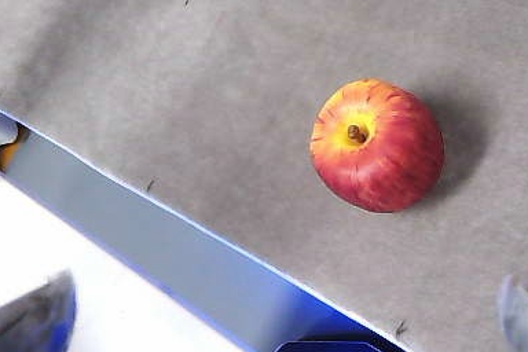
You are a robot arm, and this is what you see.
[request] How should I move, left or right, to get my gripper in line with the apple?
[reply] right
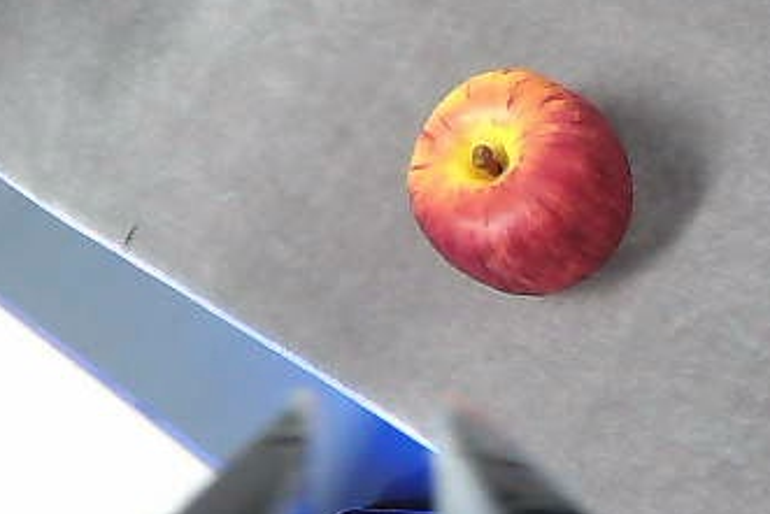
[request] How should I move, left or right, to get my gripper in line with the apple?
[reply] right
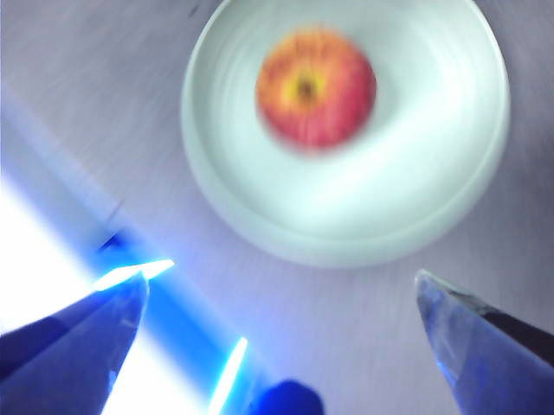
[request] How should I move, left or right, to get my gripper in line with the plate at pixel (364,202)?
[reply] right
